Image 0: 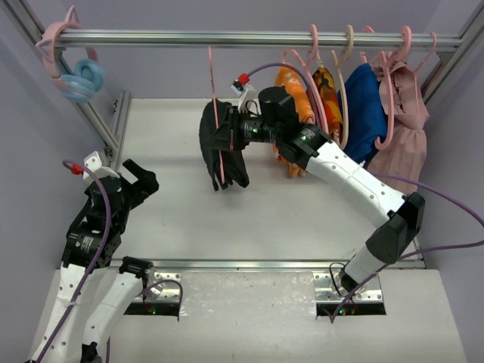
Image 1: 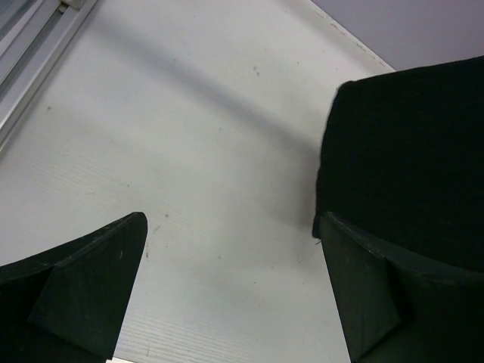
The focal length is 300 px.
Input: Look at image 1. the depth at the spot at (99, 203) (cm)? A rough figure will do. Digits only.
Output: 35
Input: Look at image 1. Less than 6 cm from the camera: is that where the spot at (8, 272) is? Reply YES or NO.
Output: NO
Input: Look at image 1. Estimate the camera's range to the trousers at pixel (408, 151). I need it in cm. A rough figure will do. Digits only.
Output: 31
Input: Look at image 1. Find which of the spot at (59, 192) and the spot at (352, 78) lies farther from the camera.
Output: spot at (352, 78)
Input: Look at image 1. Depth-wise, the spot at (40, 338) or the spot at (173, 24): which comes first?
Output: spot at (40, 338)
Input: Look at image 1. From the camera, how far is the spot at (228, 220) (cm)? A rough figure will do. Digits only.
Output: 41
